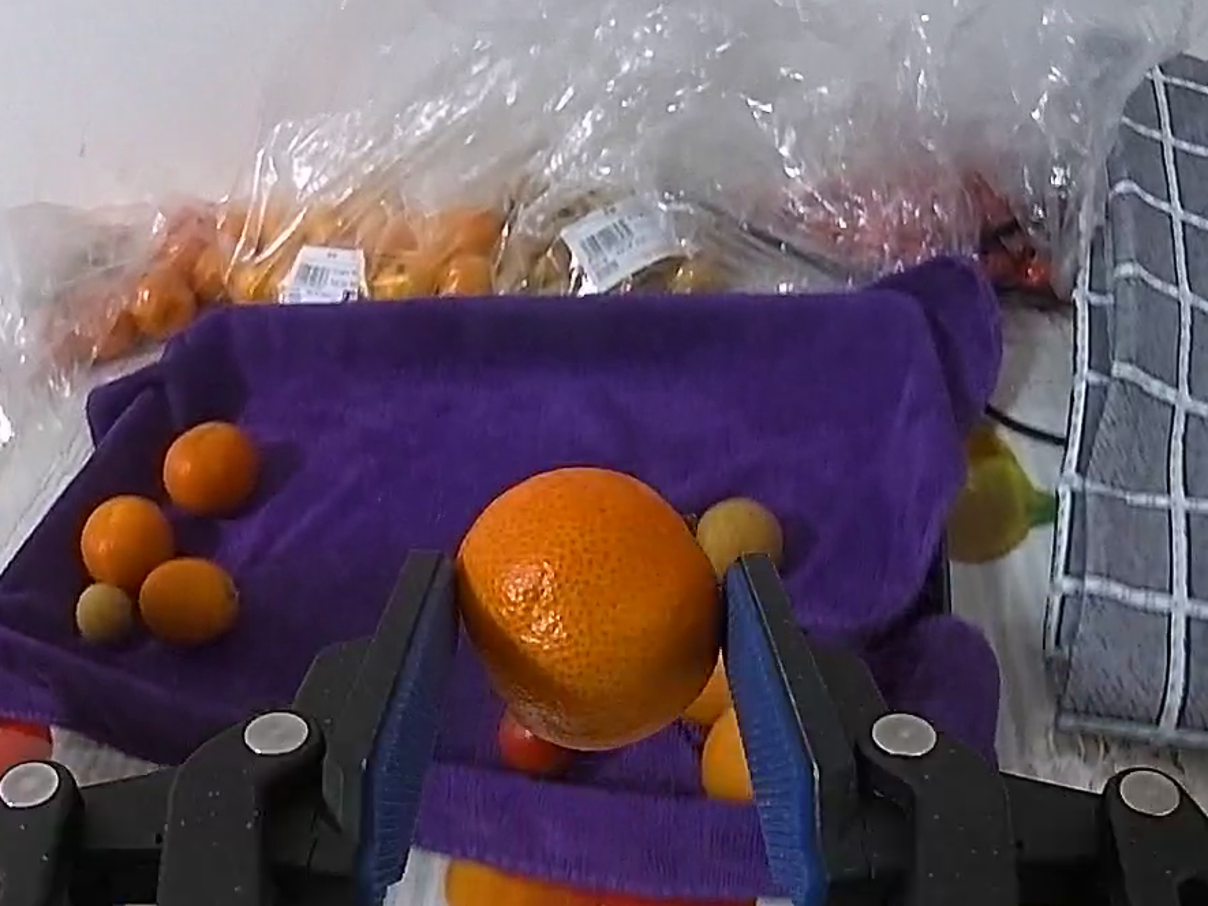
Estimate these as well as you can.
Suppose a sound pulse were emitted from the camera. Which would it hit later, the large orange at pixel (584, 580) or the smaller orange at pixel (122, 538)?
the smaller orange
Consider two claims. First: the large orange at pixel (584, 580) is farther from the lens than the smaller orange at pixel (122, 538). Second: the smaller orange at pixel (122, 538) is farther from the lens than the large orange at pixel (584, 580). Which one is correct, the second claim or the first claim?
the second claim
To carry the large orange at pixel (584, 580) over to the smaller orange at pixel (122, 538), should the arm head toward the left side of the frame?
yes
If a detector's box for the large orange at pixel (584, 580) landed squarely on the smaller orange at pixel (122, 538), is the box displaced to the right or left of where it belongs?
left
